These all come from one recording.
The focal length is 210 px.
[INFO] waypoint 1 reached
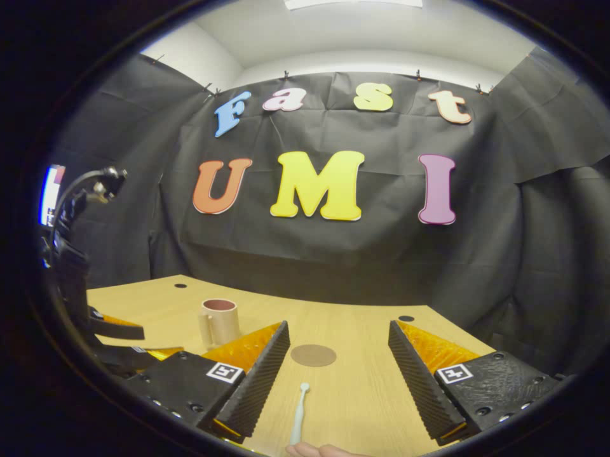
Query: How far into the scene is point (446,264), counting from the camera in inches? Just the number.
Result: 23.4
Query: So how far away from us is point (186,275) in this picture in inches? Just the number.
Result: 33.8
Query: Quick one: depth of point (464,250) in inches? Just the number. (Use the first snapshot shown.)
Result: 22.6
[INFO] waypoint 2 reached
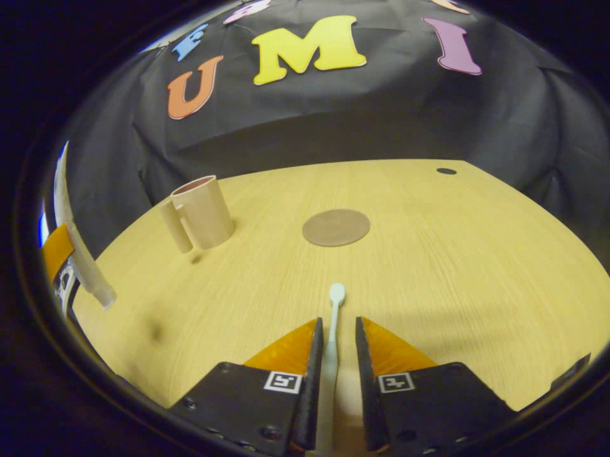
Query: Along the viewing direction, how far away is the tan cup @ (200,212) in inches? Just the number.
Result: 9.2
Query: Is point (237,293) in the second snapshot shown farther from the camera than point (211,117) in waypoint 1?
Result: Nope
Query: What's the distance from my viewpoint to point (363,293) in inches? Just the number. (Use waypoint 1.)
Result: 26.7
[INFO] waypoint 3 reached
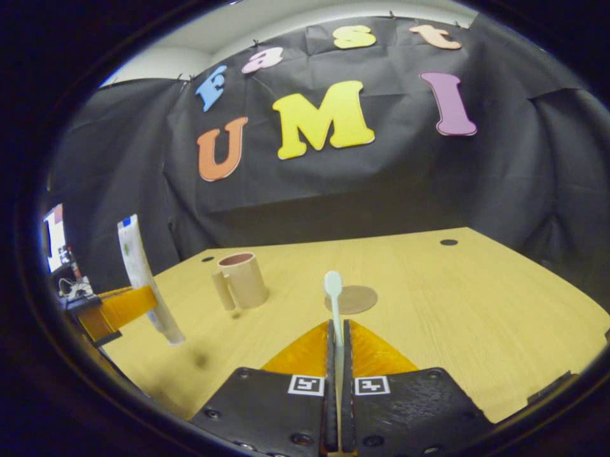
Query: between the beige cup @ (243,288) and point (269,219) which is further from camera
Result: point (269,219)
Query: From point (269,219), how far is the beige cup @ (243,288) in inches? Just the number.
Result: 18.5
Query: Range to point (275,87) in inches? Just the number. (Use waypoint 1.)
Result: 39.2
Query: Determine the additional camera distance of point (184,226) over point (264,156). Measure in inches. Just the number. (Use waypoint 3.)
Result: 9.3
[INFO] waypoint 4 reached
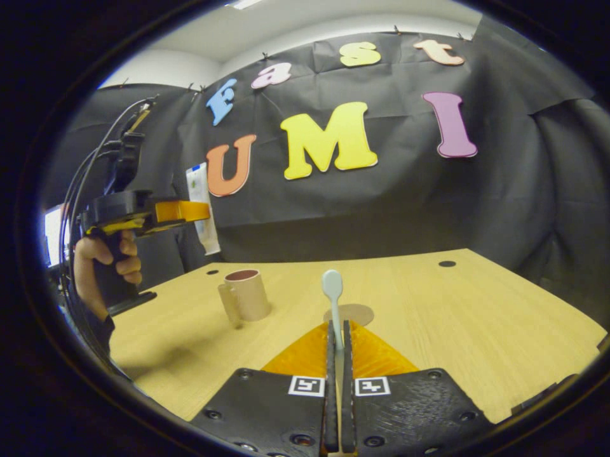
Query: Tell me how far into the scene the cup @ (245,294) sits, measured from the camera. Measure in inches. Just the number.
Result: 12.6
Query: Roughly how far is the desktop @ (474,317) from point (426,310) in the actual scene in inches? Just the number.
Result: 3.4
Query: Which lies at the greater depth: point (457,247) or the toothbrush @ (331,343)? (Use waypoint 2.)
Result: point (457,247)
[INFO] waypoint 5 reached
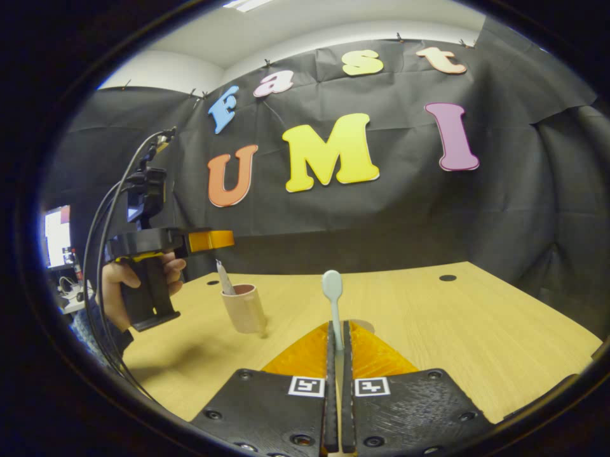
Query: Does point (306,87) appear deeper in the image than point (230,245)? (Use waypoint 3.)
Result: Nope
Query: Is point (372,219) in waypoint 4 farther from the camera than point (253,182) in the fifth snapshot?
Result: Nope
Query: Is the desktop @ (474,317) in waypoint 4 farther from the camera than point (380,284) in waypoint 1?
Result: Nope
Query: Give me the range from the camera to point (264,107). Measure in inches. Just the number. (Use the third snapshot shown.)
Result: 27.8
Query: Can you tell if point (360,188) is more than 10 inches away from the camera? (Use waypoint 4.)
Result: Yep
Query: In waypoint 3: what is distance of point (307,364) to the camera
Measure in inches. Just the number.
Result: 3.3
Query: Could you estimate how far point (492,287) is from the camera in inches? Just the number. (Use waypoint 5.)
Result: 11.9
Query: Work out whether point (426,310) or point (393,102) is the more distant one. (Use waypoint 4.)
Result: point (393,102)
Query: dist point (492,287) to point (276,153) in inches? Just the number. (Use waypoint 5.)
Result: 35.2
